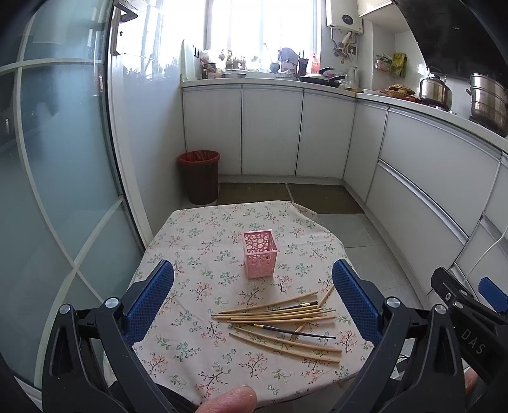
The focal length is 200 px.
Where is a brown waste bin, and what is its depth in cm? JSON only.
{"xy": [200, 165], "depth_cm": 107.4}
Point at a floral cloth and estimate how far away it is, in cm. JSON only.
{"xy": [189, 353], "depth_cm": 29.6}
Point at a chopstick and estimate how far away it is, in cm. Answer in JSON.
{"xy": [295, 353], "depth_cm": 30.4}
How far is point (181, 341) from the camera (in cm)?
31.6
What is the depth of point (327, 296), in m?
0.43
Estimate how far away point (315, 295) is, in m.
0.43
